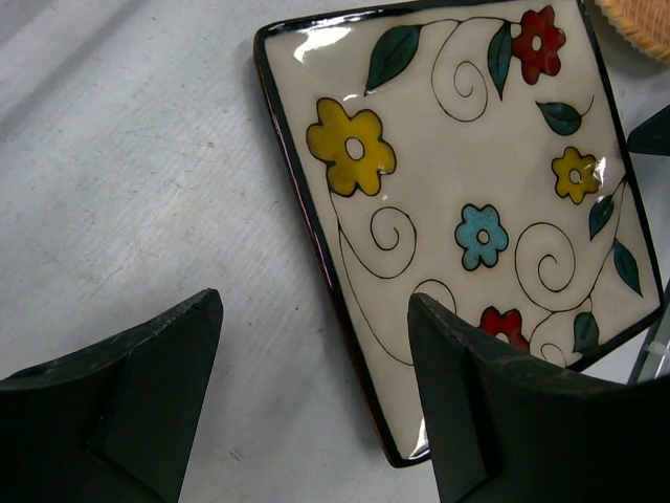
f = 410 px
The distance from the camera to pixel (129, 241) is 171 millimetres.
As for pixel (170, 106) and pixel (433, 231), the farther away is pixel (433, 231).
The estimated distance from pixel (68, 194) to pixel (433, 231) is 167 millimetres.
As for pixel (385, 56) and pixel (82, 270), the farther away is pixel (385, 56).
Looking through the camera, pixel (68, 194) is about 164 millimetres away.
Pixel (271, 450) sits 187 millimetres from the camera.
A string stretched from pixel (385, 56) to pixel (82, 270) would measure 170 millimetres.
